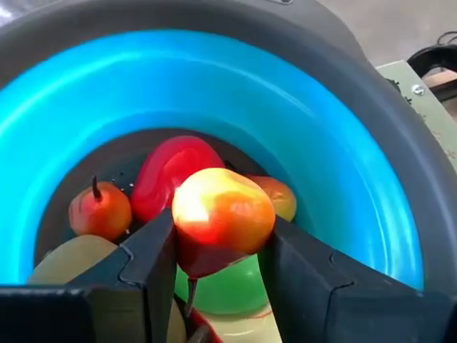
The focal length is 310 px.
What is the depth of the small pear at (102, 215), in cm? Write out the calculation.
Real size ≈ 2.8 cm
Opposite edges: (80, 193), (121, 234)
Apparent size = √((121 - 80)² + (234 - 193)²) = 58 px
Depth = focal length · real size / apparent size = 310 · 2.8 / 58 = 15.0 cm
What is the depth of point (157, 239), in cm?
8.0
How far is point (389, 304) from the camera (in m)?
0.045
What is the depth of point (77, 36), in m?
0.131
